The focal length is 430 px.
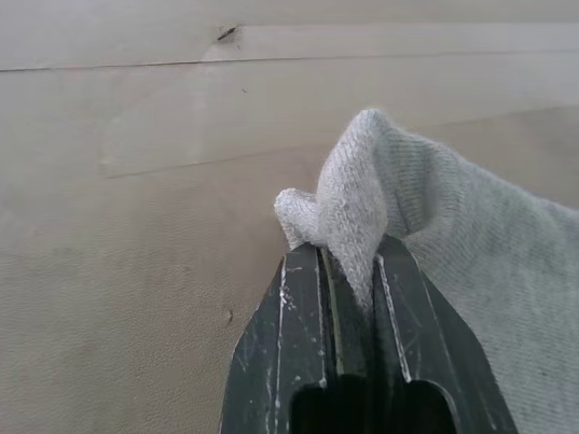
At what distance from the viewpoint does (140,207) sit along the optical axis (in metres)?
0.104

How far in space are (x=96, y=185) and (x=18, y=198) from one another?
17 mm

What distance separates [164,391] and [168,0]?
0.457 feet

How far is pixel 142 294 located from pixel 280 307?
0.133 ft

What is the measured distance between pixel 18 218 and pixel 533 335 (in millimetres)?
120

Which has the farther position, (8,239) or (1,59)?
(1,59)

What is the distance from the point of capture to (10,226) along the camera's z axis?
3.77 inches

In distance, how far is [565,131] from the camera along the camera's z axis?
16.5 cm

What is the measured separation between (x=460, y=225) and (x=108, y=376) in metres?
0.083

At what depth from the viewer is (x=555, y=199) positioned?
132 mm

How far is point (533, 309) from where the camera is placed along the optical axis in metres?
0.097

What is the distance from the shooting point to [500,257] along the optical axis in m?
0.101

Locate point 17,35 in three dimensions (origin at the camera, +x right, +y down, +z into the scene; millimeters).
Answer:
(-83, -56, 132)

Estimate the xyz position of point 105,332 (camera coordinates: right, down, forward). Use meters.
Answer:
(-0.038, 0.024, 0.086)

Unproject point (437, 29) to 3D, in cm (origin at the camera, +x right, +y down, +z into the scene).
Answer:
(6.6, -8.4, 18.9)

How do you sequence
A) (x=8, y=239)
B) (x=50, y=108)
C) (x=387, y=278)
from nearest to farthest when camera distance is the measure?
(x=387, y=278) → (x=8, y=239) → (x=50, y=108)

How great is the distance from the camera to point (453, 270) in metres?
0.097

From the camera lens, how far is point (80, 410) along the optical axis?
3.05 inches

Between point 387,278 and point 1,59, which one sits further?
point 1,59

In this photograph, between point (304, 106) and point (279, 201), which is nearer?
point (279, 201)

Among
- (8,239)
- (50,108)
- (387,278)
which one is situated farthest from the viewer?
(50,108)

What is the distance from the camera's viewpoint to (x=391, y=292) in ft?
0.219

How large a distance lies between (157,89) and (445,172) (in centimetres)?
8.8
